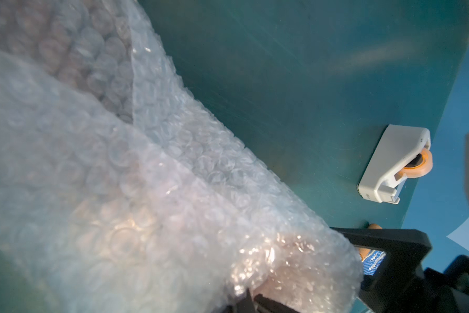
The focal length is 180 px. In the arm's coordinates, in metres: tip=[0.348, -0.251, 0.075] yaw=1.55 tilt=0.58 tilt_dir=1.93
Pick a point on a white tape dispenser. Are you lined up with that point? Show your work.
White tape dispenser: pixel (392, 163)
Spot straight below the gripper: (233, 261)
Gap right in the image: about 0.287 m
Gap up in the image: about 0.005 m
Image right, in the arm's axes = (cos(yaw), sin(yaw)) = (cos(1.55), sin(1.55)) = (0.021, 1.000)
Image up, in the arm's axes = (-sin(yaw), cos(yaw)) = (-1.000, 0.021)
Move = gap right * image right + gap up * image up = 0.287 * (0.021, 1.000) + 0.005 * (-1.000, 0.021) = (0.001, 0.287) m
Goal = tip + move = (0.348, -0.251) + (0.001, 0.287) = (0.349, 0.036) m
Length of the move = sqrt(0.001^2 + 0.287^2) = 0.287 m
Lined up (within 0.02 m)? 0.287 >= 0.02, so no
